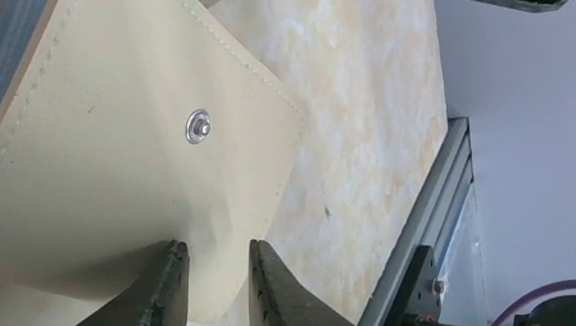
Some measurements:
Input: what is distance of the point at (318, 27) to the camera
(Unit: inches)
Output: Somewhere near 11.5 inches.
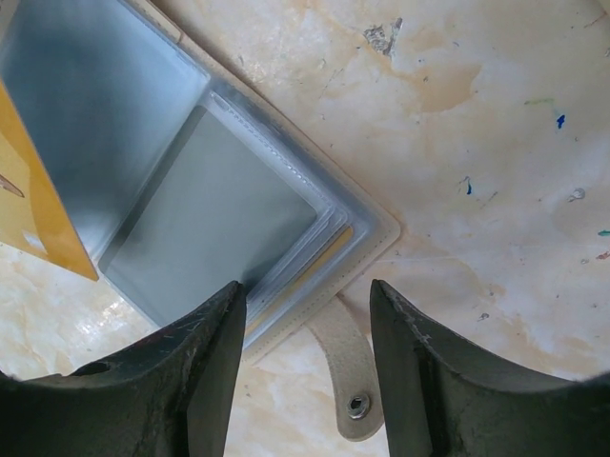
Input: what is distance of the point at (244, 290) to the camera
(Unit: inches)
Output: Somewhere near 5.6 inches.
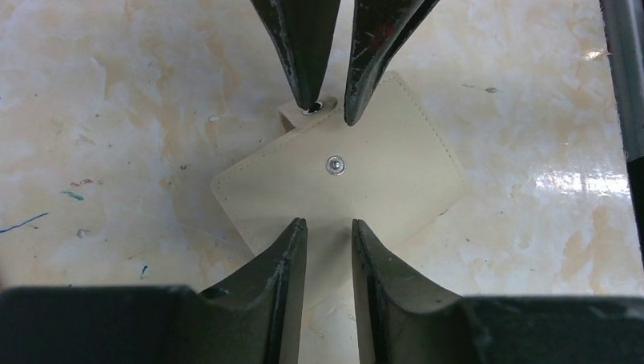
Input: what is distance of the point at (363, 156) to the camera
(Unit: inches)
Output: Somewhere near 6.4 inches.
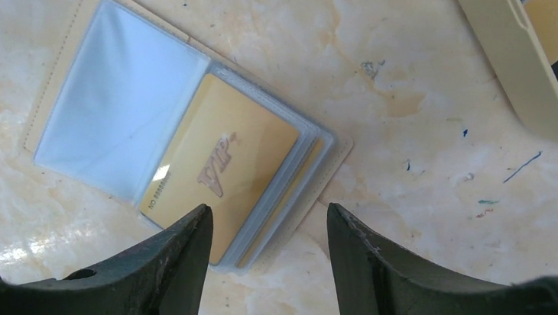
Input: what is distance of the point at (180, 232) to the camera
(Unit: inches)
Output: Somewhere near 4.1 inches.
